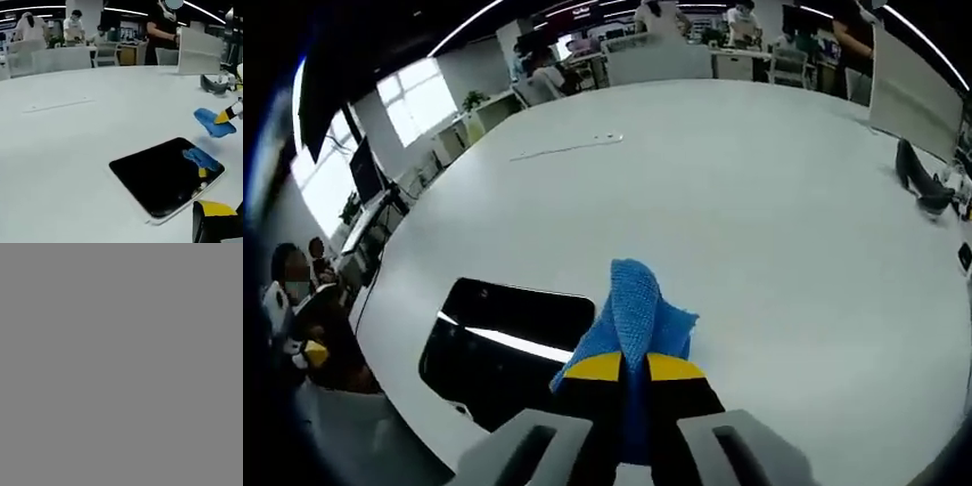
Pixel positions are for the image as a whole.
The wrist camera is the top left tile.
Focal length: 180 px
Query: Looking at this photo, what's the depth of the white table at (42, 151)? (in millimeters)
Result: Around 388 millimeters.
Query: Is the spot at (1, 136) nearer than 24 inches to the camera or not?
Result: yes
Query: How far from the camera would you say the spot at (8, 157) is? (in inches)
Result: 13.9 inches from the camera.
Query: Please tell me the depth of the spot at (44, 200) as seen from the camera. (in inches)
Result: Its depth is about 10.3 inches.
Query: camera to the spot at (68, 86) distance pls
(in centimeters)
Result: I'd say 87.2 centimeters.
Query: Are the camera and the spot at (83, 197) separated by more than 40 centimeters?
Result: no
